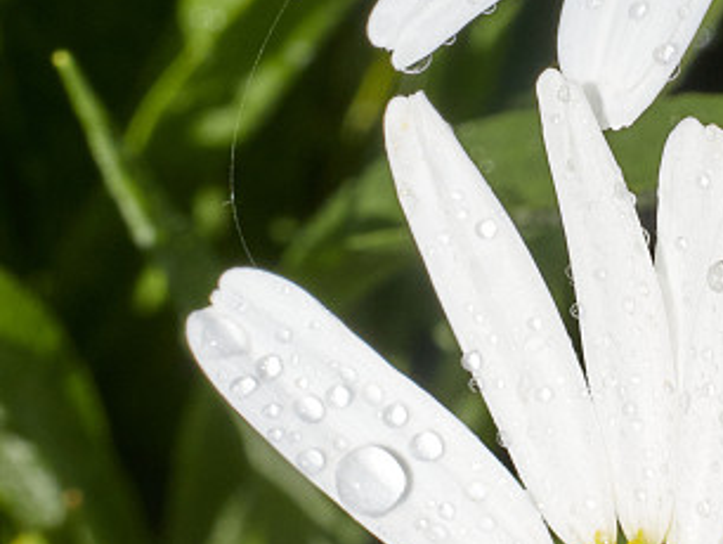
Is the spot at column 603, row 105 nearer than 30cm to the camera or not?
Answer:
Yep.
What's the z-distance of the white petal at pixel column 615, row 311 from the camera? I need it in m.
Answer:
In this image, the depth of the white petal at pixel column 615, row 311 is roughly 0.170m.
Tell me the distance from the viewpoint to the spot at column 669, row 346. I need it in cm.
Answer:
In this image, the depth of the spot at column 669, row 346 is roughly 16.9cm.
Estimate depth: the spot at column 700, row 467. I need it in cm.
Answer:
The spot at column 700, row 467 sits 16.6cm from the camera.
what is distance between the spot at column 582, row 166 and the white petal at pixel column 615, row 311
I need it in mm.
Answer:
The distance of the spot at column 582, row 166 from the white petal at pixel column 615, row 311 is about 9mm.
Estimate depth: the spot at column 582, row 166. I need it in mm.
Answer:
The estimated depth of the spot at column 582, row 166 from the camera is 169mm.
